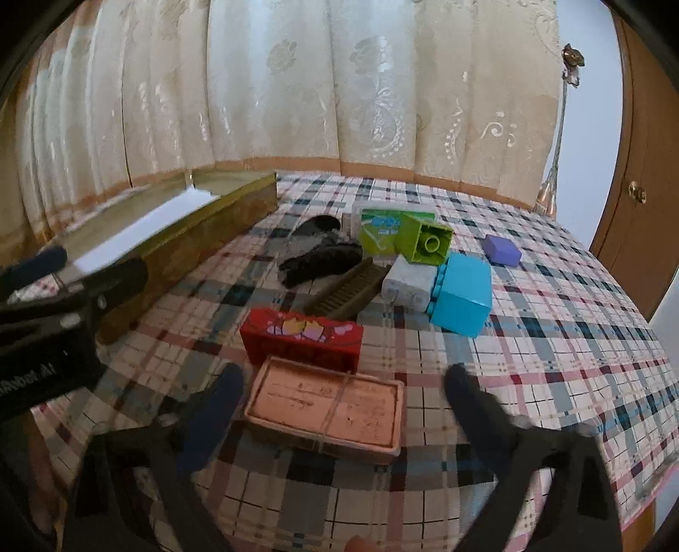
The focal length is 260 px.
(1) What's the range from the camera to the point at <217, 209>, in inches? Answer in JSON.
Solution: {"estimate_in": 9.0}
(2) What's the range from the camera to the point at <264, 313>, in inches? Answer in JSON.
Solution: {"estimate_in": 5.4}
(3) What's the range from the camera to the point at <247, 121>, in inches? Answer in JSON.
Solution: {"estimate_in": 17.3}
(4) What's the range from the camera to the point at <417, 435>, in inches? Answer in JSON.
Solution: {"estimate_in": 4.6}
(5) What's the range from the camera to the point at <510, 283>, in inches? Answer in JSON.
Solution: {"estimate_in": 9.1}
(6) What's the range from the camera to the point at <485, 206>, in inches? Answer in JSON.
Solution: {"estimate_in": 17.2}
